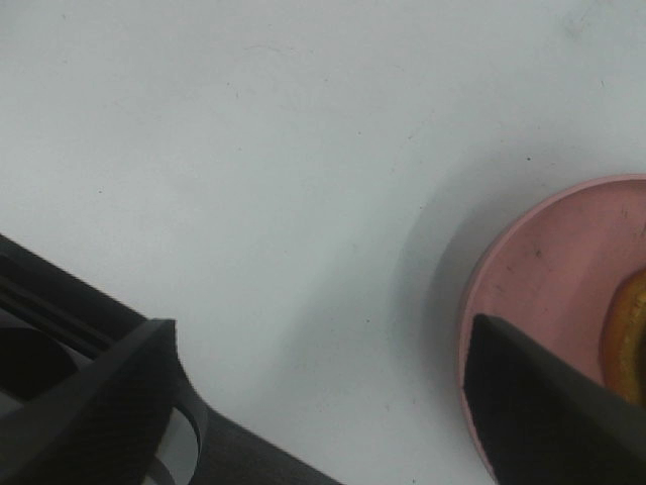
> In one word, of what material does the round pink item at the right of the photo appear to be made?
Plastic
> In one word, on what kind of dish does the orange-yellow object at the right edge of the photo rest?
Plate
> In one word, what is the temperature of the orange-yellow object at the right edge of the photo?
Indeterminable
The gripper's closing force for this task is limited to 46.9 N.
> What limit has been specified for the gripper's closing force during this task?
The gripper's closing force is limited to 46.9 N.
> What's the camera's distance to the spot located at [627, 334]? Use millimeters.
271 mm
